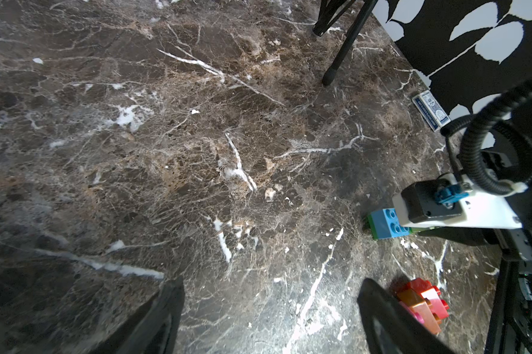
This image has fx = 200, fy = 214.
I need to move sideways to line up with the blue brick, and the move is 14.4 cm to the right.
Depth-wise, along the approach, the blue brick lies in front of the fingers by 13.7 cm.
